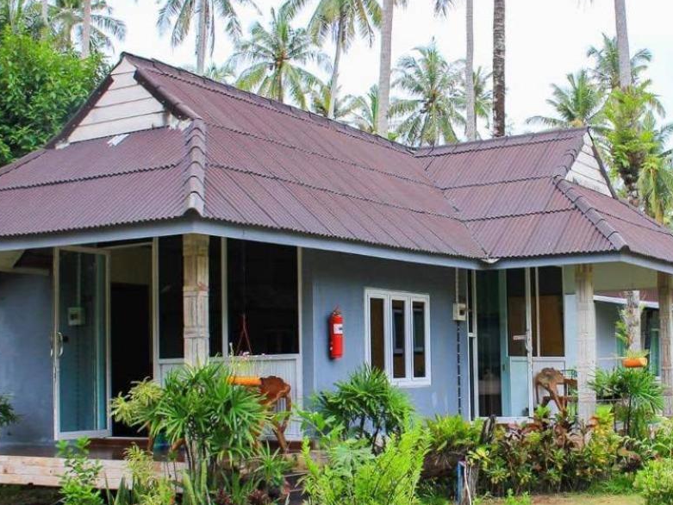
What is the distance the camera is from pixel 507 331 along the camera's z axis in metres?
15.2

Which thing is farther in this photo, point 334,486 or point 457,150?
point 457,150

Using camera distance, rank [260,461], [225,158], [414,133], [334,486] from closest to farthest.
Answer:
[334,486] → [260,461] → [225,158] → [414,133]

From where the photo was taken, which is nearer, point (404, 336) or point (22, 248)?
point (22, 248)

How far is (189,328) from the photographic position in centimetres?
1034

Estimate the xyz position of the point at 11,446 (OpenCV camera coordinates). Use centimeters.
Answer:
(-401, 243, 1358)

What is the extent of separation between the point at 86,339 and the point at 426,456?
469cm

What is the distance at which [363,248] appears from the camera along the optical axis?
11895 millimetres

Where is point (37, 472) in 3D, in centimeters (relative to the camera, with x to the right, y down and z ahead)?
(-319, 238, 1170)

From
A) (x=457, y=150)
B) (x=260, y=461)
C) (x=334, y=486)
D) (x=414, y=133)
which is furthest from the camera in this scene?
(x=414, y=133)

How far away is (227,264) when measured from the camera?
12272mm

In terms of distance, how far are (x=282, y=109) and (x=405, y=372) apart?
4413 mm

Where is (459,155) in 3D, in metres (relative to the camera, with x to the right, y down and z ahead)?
(2.04, -1.61, 17.37)

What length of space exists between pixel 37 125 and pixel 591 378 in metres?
9.49

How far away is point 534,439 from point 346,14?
99.2 ft

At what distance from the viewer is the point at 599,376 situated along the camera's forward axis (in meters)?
13.4

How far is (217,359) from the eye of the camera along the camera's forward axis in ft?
37.3

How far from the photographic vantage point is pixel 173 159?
11748mm

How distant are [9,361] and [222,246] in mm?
3787

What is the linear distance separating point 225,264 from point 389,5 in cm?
1988

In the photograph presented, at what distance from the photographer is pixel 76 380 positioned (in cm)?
1345

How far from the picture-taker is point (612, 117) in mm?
25265

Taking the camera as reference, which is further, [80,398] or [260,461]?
[80,398]
